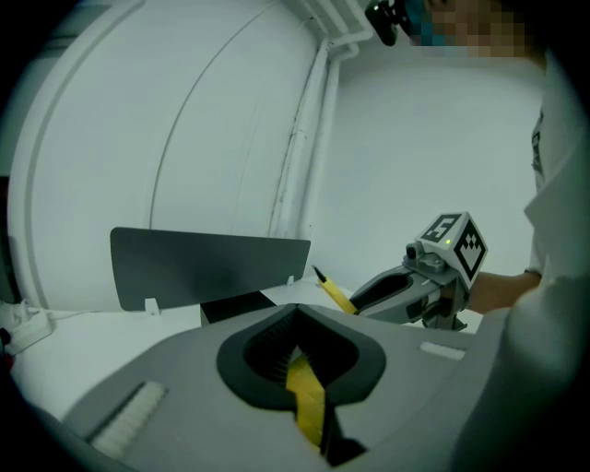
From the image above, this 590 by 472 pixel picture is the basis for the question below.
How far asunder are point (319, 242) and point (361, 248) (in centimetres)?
28.2

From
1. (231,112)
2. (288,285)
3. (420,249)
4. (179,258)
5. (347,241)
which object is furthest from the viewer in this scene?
(347,241)

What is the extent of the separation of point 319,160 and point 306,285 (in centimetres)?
75.5

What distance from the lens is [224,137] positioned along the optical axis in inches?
17.19

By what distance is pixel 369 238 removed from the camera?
77.3cm

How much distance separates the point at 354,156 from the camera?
2.709 feet

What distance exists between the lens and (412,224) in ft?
2.12

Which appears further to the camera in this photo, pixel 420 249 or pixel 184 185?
pixel 184 185

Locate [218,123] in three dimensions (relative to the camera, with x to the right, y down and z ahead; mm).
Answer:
(-293, -421, 399)

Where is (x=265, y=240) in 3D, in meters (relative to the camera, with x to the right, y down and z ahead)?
(-0.117, 0.017, 0.538)

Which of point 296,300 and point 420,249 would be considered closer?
point 420,249

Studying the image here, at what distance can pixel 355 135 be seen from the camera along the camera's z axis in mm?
826

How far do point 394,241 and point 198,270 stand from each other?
3.014 ft

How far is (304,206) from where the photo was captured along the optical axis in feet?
2.72

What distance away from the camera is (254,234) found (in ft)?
2.14

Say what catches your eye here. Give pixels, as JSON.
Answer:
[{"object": "yellow strip", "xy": [305, 396]}]

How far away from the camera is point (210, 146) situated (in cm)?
40.9

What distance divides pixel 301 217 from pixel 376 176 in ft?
1.75
